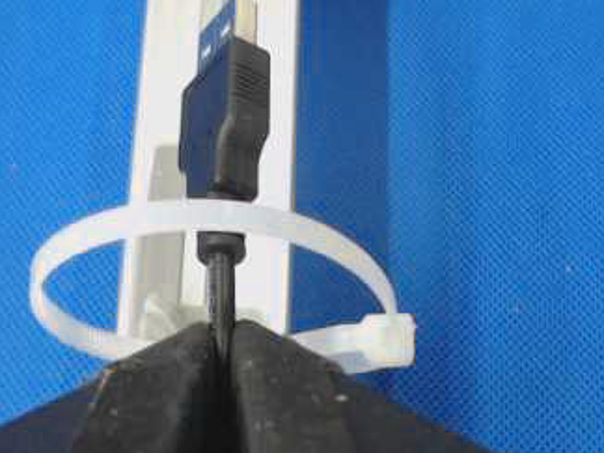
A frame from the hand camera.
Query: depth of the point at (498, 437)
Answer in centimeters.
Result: Somewhere near 22.6 cm.
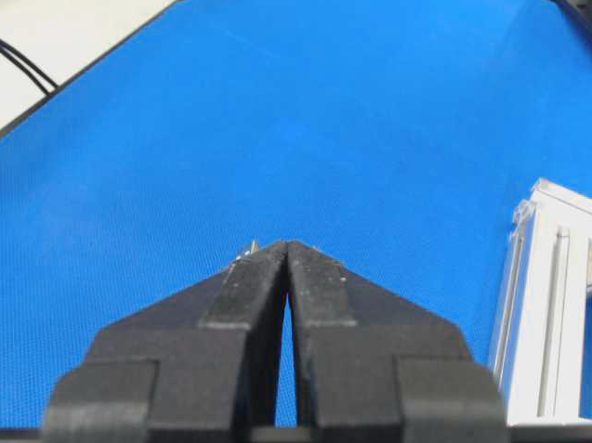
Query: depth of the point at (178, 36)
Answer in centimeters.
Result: Somewhere near 38.2 cm.
